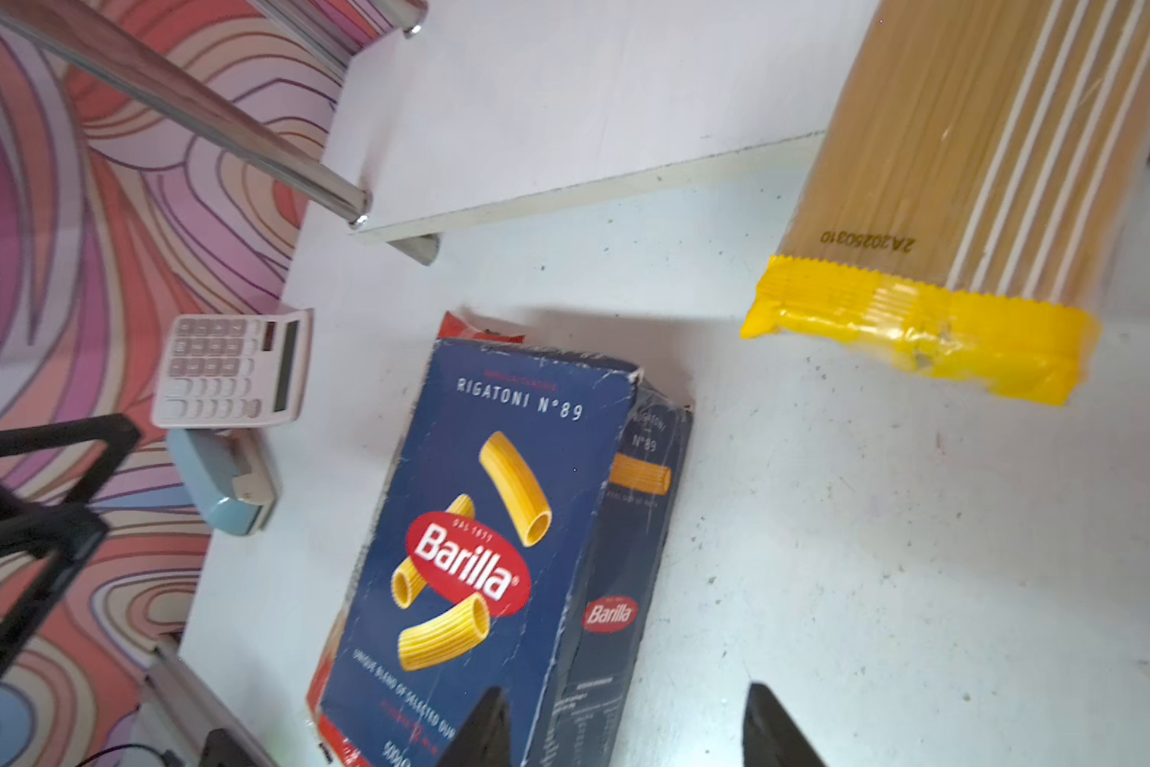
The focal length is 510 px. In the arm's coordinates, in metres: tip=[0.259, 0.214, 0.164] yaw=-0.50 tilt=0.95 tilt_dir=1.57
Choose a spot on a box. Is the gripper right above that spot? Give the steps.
Box: pixel (511, 558)
Spot straight below the gripper: (812, 652)
Error right in the image ≈ -0.109 m
Error up in the image ≈ 0.037 m
Image right, in the arm's axes = (cos(yaw), sin(yaw)) = (cos(-0.50), sin(-0.50)) = (0.878, -0.479)
Image up, in the arm's axes = (-sin(yaw), cos(yaw)) = (0.479, 0.878)
Move = error right * image right + error up * image up = -0.109 * (0.878, -0.479) + 0.037 * (0.479, 0.878) = (-0.078, 0.085) m
Target = tip + move = (0.259, 0.214) + (-0.078, 0.085) = (0.181, 0.299) m
Length of the move = sqrt((-0.078)^2 + 0.085^2) = 0.115 m
Lined up (within 0.02 m)? 0.115 >= 0.02, so no
